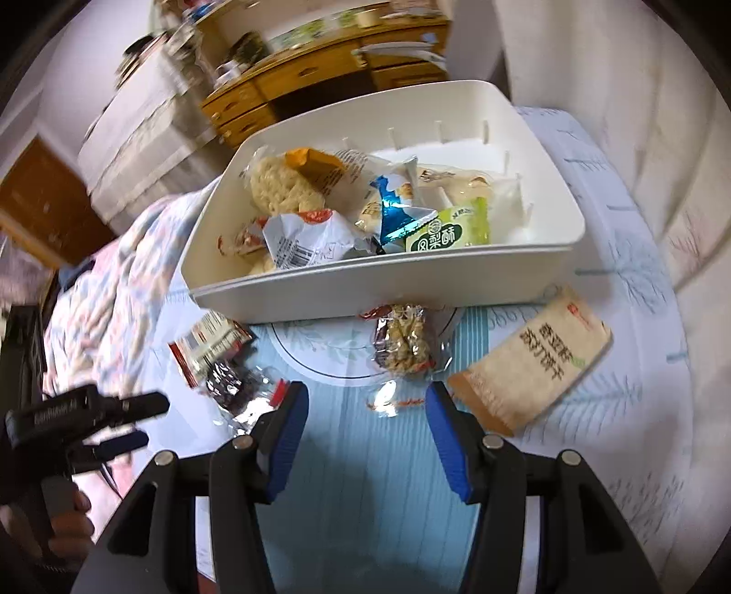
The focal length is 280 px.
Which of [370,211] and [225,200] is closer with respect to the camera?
[370,211]

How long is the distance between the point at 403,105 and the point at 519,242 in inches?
8.14

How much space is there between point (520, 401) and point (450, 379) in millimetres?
54

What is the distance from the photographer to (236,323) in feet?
0.874

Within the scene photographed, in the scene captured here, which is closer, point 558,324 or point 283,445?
point 283,445

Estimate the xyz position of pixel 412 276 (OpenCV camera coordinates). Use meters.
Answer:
(0.027, -0.023, 0.164)

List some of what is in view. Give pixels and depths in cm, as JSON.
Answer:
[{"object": "green pastry pack", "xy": [450, 229], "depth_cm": 18.0}, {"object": "nut snack", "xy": [405, 343], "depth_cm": 18.8}, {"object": "blue-and-white wrapper", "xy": [393, 206], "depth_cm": 20.5}, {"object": "tan biscuit packet", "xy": [535, 361], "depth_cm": 17.0}, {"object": "bin", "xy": [366, 283], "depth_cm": 17.7}, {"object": "orange bag", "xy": [315, 169], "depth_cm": 25.0}]

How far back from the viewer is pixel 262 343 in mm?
264

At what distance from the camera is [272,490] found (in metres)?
0.066

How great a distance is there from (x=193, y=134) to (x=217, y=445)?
5.021 feet

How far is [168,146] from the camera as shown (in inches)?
39.57

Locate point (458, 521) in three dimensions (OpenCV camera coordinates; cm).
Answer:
(6.6, 14.9, 15.3)

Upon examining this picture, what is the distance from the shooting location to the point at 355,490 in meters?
0.185

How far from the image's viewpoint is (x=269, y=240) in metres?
0.194

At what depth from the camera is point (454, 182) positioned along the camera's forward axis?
0.221 meters

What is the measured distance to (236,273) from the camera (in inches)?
10.45

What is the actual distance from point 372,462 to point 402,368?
78 mm

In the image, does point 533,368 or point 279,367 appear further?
point 279,367
